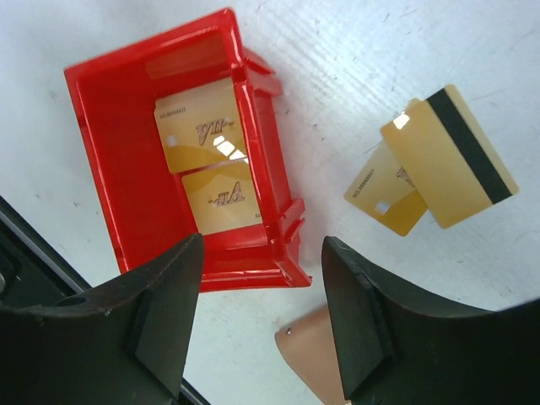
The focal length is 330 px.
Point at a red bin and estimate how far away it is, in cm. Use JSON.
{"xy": [116, 86], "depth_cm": 22.2}
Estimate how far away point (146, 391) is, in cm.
8.0
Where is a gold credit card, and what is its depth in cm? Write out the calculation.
Position in the image: (437, 139)
Endpoints: (414, 104), (480, 210)
Span in the image = √((480 − 414)² + (210 − 104)²) = 125 px
Physical span ≈ 8.6 cm
Distance = focal length × physical span ÷ span in the image = 330 × 8.6 ÷ 125 = 22.7 cm
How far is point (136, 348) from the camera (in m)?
0.073
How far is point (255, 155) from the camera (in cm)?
18.4
